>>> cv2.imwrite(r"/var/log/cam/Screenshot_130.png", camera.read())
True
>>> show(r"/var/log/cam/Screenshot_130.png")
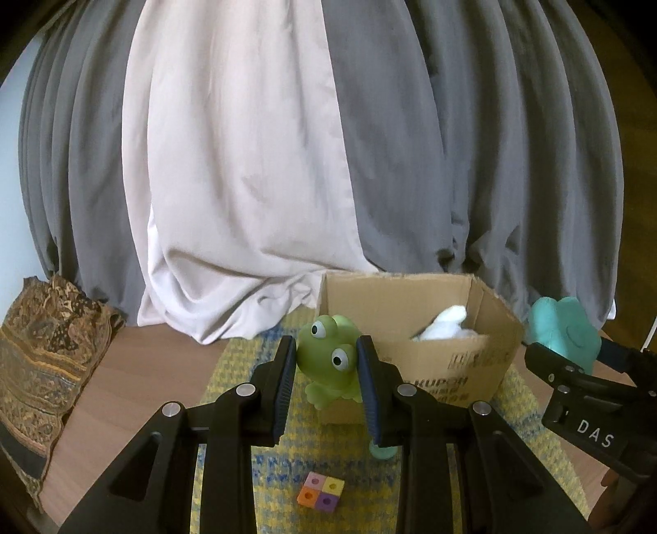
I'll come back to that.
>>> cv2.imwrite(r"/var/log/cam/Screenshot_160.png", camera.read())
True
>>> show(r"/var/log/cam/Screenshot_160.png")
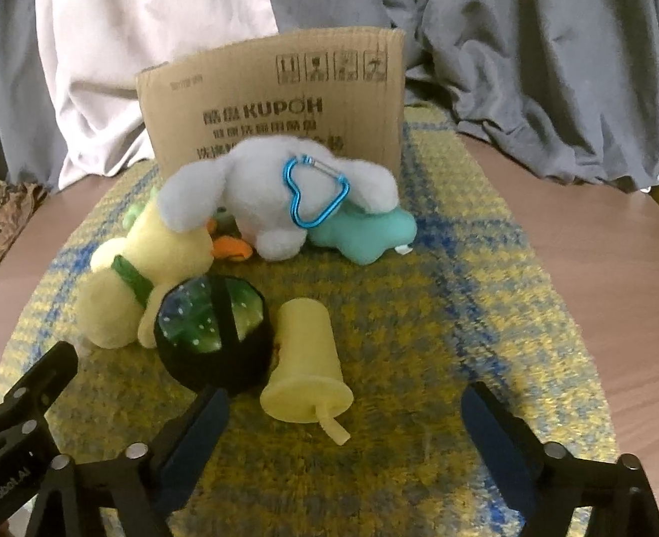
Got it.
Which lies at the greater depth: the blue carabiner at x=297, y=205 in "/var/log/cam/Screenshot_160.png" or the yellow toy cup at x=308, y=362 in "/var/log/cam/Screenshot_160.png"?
The blue carabiner

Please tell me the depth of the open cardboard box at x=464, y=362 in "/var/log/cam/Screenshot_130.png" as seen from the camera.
Approx. 0.224 m

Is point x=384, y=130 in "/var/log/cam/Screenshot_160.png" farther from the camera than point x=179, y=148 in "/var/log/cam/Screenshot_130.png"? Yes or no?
No

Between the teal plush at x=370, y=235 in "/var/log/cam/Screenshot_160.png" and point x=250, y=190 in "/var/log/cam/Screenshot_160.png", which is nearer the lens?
Point x=250, y=190 in "/var/log/cam/Screenshot_160.png"

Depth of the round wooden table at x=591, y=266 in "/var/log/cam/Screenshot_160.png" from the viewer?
Approx. 0.212 m

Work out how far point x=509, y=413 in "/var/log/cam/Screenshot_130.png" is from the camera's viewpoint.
Approx. 0.261 m

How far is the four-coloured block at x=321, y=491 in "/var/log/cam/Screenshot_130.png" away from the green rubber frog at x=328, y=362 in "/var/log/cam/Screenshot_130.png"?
Approx. 0.197 m

